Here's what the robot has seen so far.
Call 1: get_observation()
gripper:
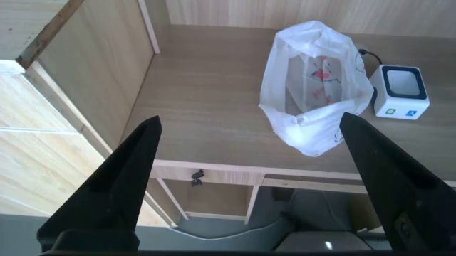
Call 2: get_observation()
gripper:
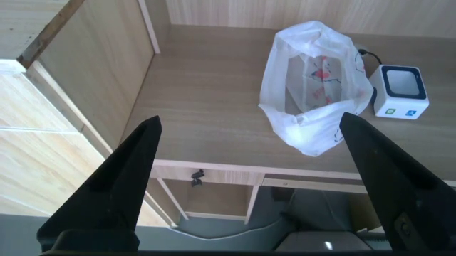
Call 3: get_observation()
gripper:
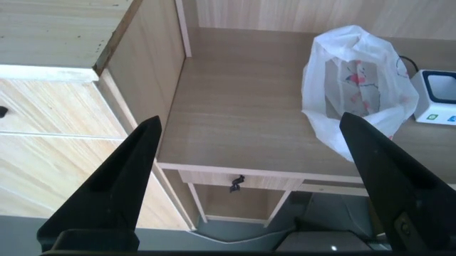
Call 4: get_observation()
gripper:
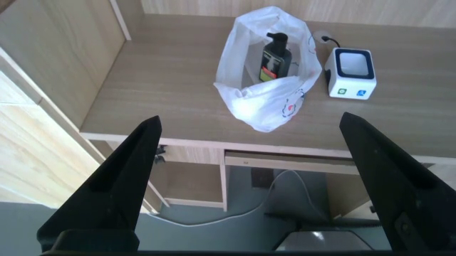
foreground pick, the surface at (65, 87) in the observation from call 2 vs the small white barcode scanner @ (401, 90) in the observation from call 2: the surface at (65, 87) in the observation from call 2
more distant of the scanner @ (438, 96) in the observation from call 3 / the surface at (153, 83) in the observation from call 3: the scanner @ (438, 96) in the observation from call 3
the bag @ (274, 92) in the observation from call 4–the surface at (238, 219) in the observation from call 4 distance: 0.771 m
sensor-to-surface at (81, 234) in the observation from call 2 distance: 0.066 m
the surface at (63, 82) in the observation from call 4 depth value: 0.452 m
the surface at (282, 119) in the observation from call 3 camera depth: 0.531 m
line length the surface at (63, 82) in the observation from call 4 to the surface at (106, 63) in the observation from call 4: 0.160 m
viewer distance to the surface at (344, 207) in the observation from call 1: 1.082 m
